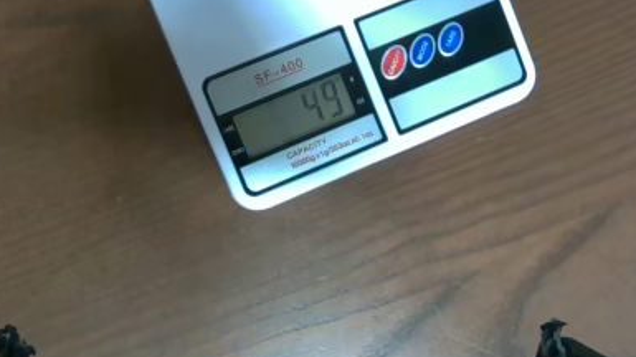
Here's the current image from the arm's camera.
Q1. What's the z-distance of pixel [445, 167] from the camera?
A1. 0.258 m

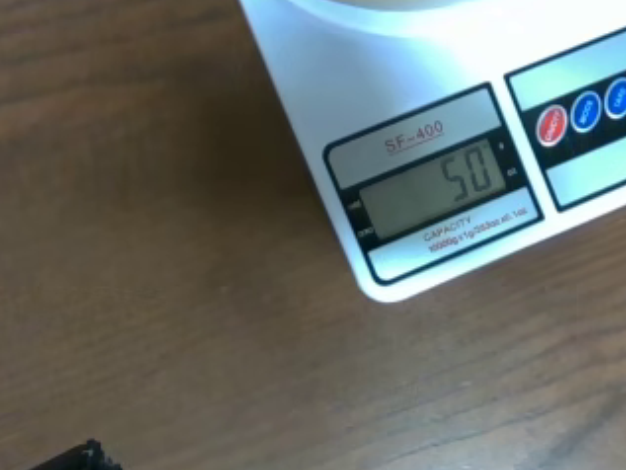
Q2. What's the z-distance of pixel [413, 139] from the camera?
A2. 0.233 m

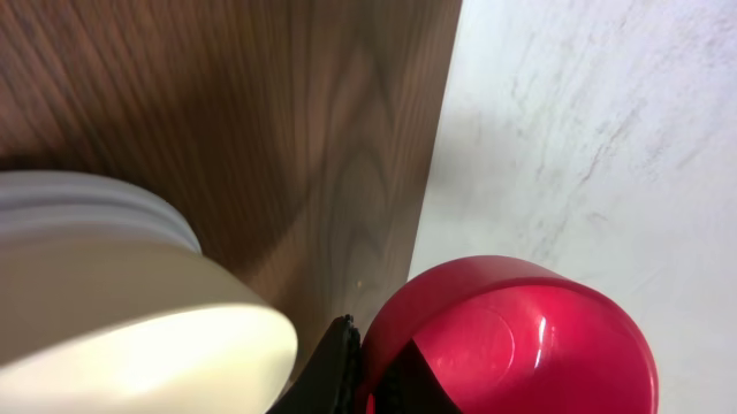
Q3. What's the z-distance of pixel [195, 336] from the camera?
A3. 0.123 m

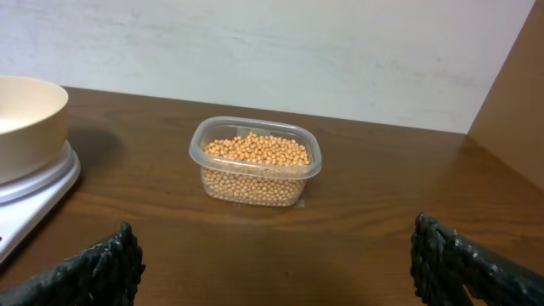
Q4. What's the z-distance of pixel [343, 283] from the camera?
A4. 0.273 m

